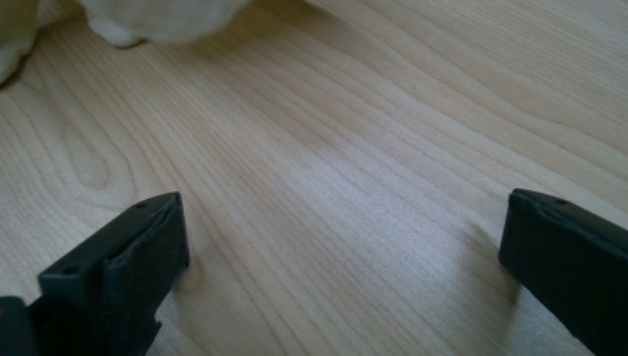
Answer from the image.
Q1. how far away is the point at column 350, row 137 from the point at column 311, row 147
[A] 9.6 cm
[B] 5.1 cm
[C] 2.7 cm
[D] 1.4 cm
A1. [D] 1.4 cm

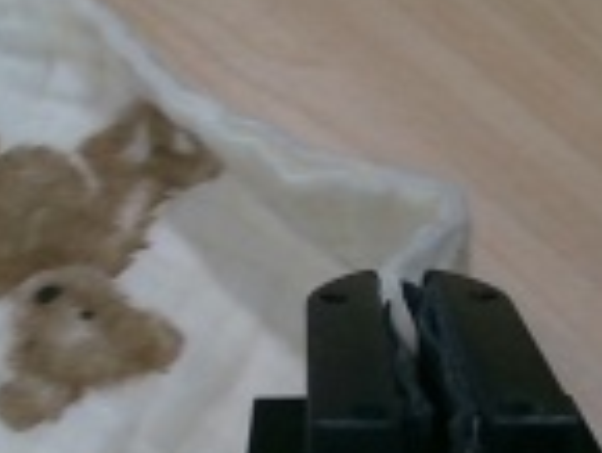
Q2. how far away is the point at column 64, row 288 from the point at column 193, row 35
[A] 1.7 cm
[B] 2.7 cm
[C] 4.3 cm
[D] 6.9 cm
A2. [D] 6.9 cm

